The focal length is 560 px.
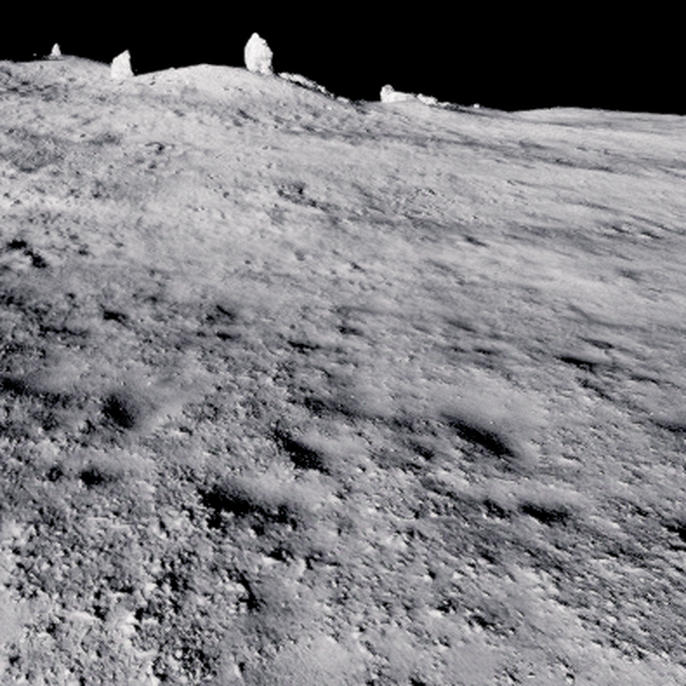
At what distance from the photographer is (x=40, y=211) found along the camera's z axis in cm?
1874

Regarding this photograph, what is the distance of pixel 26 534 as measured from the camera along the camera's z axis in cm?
438

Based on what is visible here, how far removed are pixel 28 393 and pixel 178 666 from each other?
4.79 meters

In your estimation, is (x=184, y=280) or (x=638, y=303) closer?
(x=638, y=303)

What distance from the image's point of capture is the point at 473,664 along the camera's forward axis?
10.8 feet

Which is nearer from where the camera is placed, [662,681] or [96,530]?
[662,681]

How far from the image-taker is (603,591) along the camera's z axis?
3.88 metres

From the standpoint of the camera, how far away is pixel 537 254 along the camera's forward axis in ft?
48.4

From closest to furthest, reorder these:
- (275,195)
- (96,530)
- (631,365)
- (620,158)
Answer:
1. (96,530)
2. (631,365)
3. (275,195)
4. (620,158)

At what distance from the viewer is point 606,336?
941 centimetres

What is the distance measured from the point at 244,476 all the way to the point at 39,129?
3414 centimetres

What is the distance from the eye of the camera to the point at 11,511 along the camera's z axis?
15.3ft

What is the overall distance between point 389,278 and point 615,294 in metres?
4.78

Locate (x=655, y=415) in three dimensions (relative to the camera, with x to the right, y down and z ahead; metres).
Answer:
(3.76, 0.90, 6.59)

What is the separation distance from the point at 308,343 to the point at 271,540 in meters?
4.73

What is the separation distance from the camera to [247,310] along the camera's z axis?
10384 millimetres

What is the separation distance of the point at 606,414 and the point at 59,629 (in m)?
6.02

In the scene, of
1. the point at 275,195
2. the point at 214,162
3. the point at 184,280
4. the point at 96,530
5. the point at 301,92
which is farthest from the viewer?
the point at 301,92

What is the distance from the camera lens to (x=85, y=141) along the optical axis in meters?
29.8

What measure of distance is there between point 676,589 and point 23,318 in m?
9.94

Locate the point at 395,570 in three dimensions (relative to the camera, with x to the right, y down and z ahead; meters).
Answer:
(0.40, 1.74, 4.07)

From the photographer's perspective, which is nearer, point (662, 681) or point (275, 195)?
point (662, 681)

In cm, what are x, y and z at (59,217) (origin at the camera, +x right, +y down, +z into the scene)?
(-879, -378, 1787)
